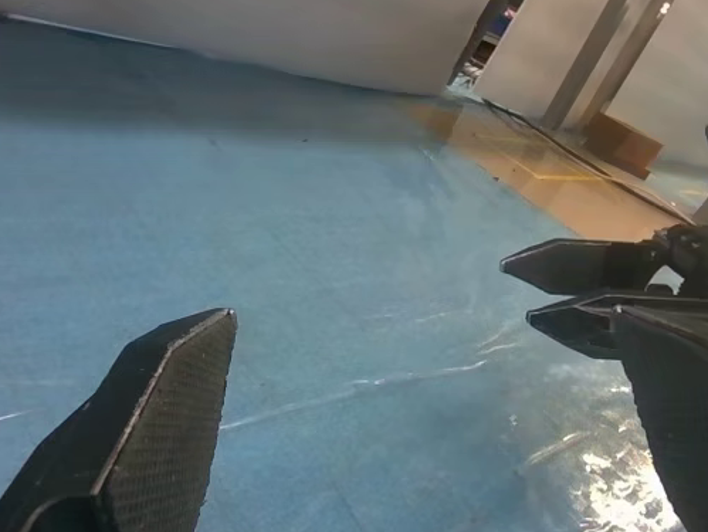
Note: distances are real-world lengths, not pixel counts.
Question: need distance pixel x=291, y=481 to pixel x=603, y=166
Answer: 0.934 meters or so.

Question: In the actual world, pixel x=352, y=495 is how far from pixel x=68, y=383?
Answer: They're about 0.107 meters apart.

Question: Of the two, pixel x=454, y=395 and pixel x=256, y=449, which one is farther back?
Answer: The farther one is pixel x=454, y=395.

Question: Along the viewing direction, how far away is pixel x=291, y=481?
Answer: The camera is 0.191 meters from pixel x=291, y=481.

Question: Pixel x=603, y=166 or pixel x=57, y=183, farther from camera?
Answer: Pixel x=603, y=166, by depth.

Question: How distant is pixel x=57, y=183 from pixel x=256, y=449?
Answer: Looks like 0.190 meters.

